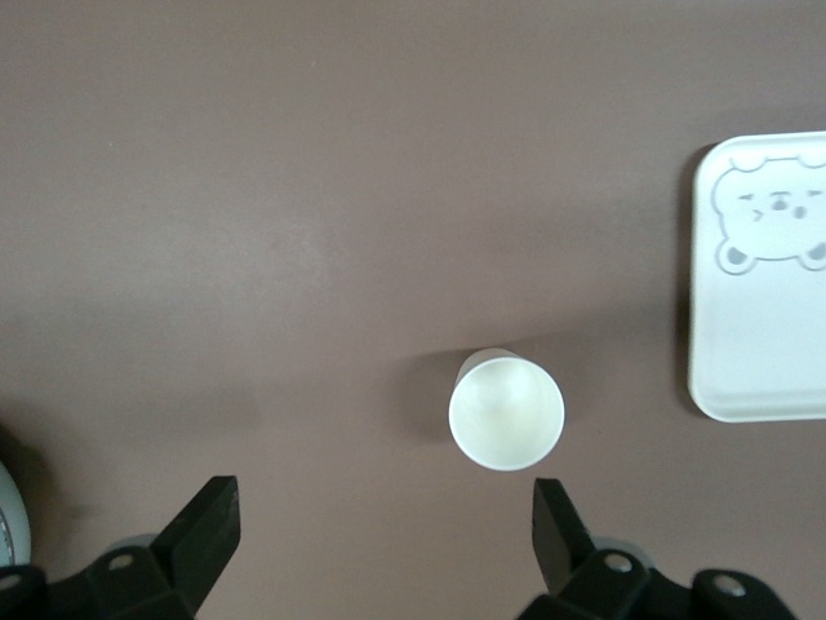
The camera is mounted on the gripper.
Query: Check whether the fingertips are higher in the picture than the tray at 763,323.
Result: no
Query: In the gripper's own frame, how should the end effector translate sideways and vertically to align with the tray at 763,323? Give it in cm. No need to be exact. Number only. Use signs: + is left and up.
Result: -29, 4
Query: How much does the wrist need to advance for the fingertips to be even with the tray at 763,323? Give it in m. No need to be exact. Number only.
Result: 0.24
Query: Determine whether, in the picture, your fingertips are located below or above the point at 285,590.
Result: above
